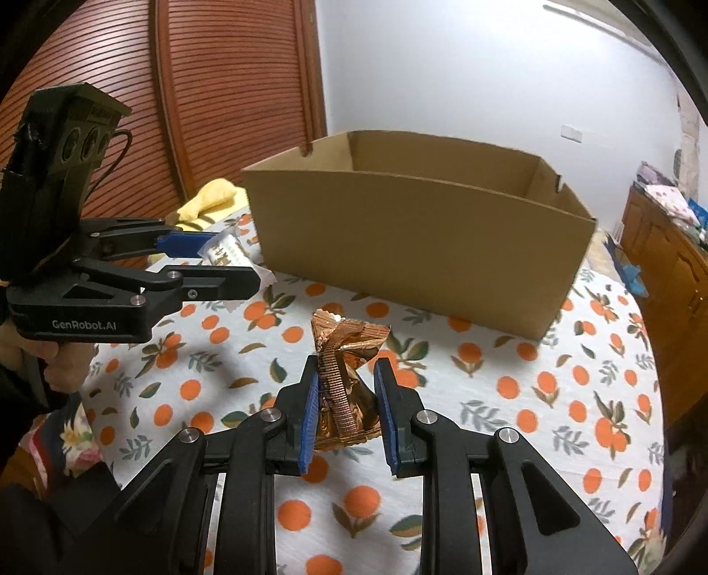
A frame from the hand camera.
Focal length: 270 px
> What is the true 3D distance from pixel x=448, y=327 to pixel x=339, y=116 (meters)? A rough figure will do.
~2.26 meters
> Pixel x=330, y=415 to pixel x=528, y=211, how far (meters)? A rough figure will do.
~0.17 meters
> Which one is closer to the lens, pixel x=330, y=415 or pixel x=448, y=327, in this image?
Pixel x=330, y=415
